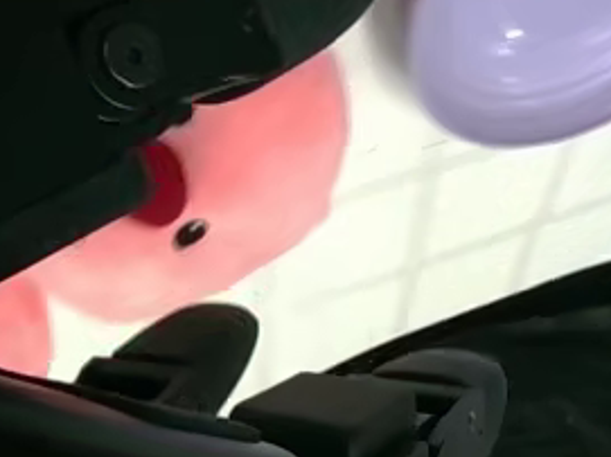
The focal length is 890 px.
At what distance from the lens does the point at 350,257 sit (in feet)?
1.698

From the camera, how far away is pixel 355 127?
413mm

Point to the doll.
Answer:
(260,196)

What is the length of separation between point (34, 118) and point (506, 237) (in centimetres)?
51.5

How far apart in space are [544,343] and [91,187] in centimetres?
94.0

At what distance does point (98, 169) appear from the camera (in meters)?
0.088

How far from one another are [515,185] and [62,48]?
0.459m

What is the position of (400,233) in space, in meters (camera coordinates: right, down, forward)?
(0.055, 0.003, 0.516)

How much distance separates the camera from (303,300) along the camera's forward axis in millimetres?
535

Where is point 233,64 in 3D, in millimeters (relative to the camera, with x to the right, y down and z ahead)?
(-8, -18, 96)

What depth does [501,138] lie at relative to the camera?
0.414 meters

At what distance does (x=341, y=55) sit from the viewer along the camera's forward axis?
14.57 inches

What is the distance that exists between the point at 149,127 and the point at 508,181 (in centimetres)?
44.0

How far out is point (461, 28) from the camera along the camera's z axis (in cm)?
36.4

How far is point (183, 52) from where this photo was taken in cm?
9.2
